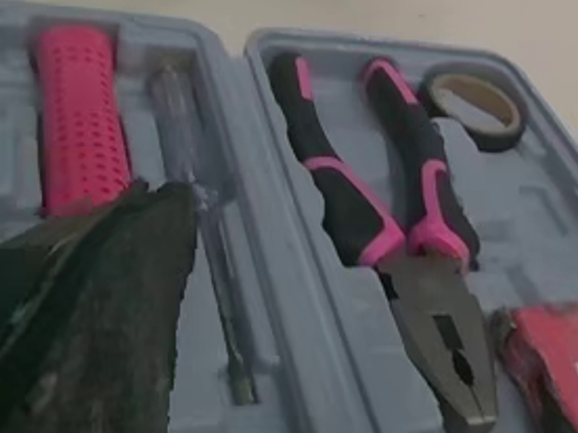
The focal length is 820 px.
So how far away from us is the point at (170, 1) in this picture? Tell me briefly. Looks like 34.0 cm.
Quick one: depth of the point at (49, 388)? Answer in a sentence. The depth is 6.6 cm.
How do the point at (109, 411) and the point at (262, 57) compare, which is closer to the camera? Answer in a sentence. The point at (109, 411) sits closer.
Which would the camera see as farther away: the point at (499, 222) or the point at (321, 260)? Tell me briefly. The point at (499, 222), I'd say.
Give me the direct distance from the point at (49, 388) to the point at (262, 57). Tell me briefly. Around 24.6 cm, point to point.
